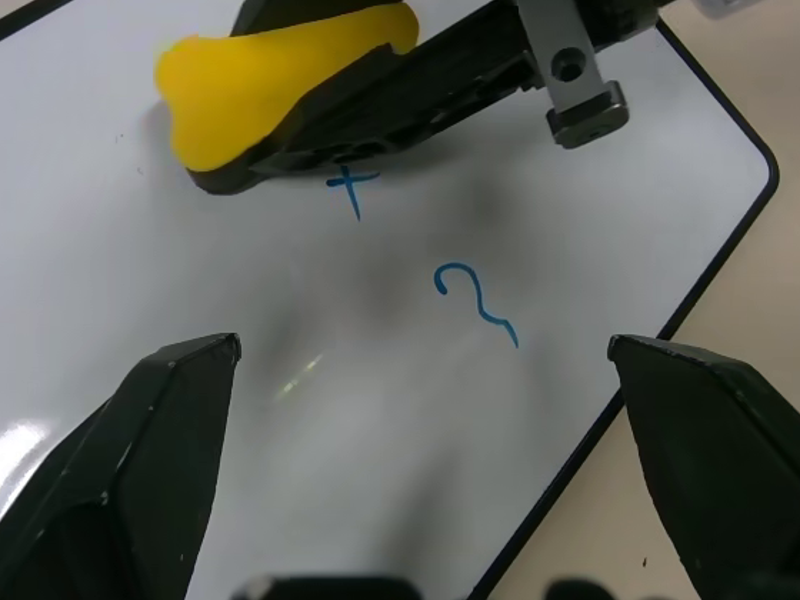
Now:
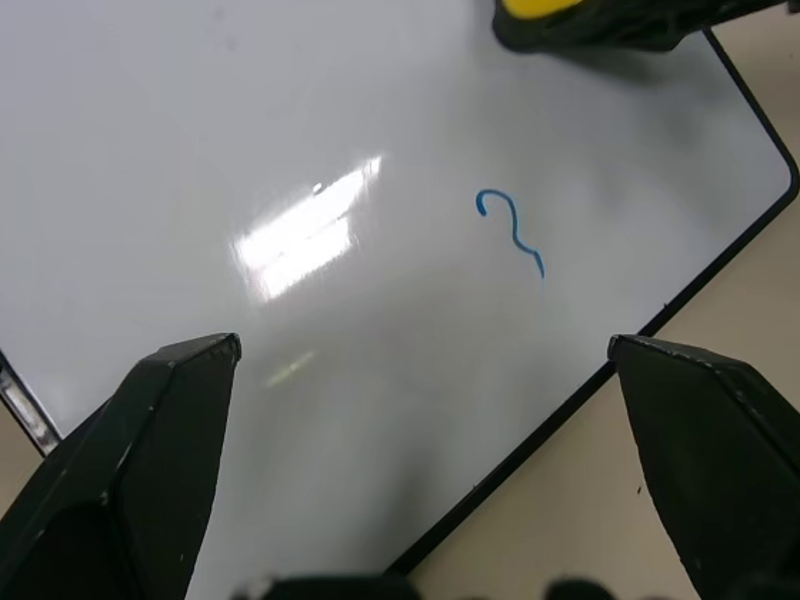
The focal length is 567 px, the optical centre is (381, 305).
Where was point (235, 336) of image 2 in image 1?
on the gripper
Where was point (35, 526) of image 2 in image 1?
on the gripper
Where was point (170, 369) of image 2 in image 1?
on the gripper
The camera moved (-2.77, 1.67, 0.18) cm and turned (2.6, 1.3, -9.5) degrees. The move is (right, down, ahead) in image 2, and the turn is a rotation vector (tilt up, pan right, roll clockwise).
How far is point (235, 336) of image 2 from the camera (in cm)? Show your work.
Match in image 1: it moves with the camera, so can't triangulate
Depth ≈ 10.3 cm
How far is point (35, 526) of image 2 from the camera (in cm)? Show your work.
Match in image 1: it moves with the camera, so can't triangulate
Depth ≈ 5.5 cm
